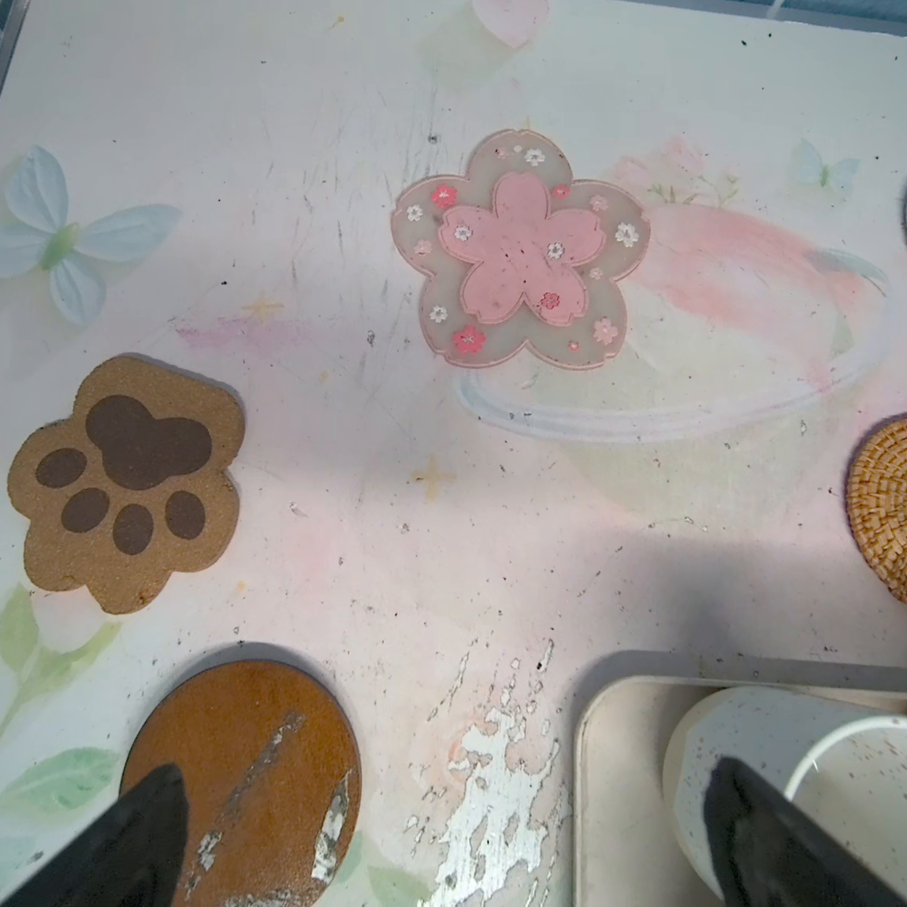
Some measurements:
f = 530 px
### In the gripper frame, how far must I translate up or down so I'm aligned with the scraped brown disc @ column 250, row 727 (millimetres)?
down 130 millimetres

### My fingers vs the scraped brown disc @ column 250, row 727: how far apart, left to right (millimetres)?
left 93 millimetres

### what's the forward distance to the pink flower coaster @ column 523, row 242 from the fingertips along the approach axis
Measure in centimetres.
28.1 centimetres

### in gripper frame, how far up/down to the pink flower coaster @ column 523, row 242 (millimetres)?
up 54 millimetres

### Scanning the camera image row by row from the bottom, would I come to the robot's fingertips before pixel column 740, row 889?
no

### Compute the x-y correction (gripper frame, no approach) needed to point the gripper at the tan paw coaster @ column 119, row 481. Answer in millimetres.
left 172 millimetres / down 46 millimetres

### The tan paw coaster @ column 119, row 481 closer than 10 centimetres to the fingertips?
no

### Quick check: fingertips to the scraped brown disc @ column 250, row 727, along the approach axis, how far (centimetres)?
10.8 centimetres

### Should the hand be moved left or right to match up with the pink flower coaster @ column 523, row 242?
right

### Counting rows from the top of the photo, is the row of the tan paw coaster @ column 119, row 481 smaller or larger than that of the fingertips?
smaller

